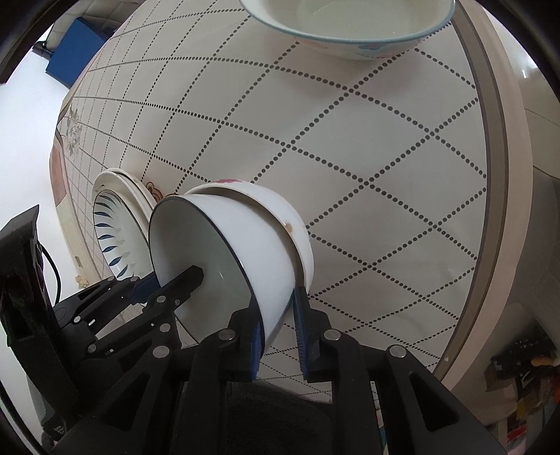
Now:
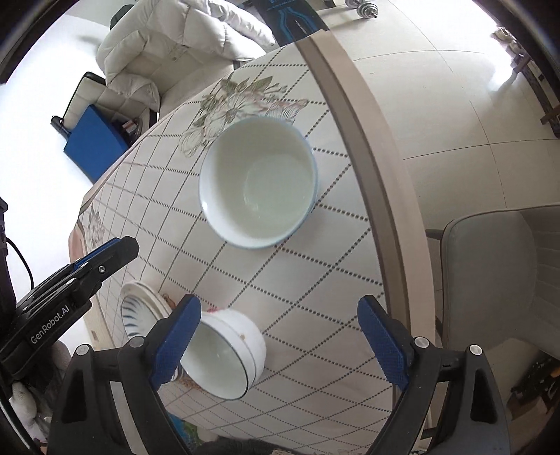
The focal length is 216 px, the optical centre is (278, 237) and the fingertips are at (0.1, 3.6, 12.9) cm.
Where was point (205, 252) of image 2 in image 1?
[217, 105]
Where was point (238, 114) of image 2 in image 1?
out of view
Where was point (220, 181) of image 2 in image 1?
out of view
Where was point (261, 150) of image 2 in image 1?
out of view
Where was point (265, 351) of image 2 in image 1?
[312, 258]
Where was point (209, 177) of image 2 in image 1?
out of view
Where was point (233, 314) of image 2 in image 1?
[263, 191]
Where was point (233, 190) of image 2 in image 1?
[282, 4]
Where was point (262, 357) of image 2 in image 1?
[310, 264]
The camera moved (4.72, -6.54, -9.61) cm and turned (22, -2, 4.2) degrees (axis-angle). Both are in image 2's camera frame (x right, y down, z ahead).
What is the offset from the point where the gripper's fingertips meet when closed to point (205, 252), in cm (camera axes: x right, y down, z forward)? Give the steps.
Match in image 1: (217, 105)
Lens distortion: too large to triangulate
Depth by eye ≈ 28.3 cm
Right of the camera ≈ -9.8 cm
Down from the camera ≈ 2.0 cm
From the fingertips = (right, down, depth) - fingertips = (-9.8, 2.0, 28.3) - (0.1, 3.6, 12.9) = (-9.9, -1.6, 15.4) cm
Is that point where the fingertips would close? no
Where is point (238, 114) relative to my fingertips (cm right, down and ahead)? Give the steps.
Match in image 1: out of view, so can't triangulate
Depth by eye ≈ 24.6 cm
Right of the camera ≈ -5.2 cm
Down from the camera ≈ -16.1 cm
From the fingertips = (right, down, depth) - fingertips = (-5.2, -16.1, 24.6) - (0.1, 3.6, 12.9) = (-5.3, -19.7, 11.7) cm
Is that point where the fingertips would close? no
